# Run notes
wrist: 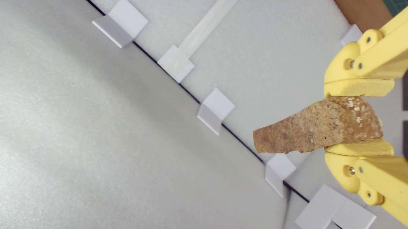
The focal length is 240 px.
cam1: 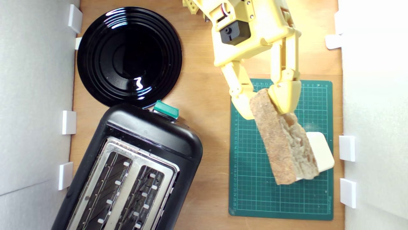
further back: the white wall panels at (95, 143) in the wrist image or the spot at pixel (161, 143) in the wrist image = spot at pixel (161, 143) in the wrist image
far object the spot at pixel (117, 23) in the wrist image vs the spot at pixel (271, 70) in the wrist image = spot at pixel (271, 70) in the wrist image
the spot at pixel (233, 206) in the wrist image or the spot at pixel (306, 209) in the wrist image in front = spot at pixel (233, 206) in the wrist image
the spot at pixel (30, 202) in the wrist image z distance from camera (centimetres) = 33.7
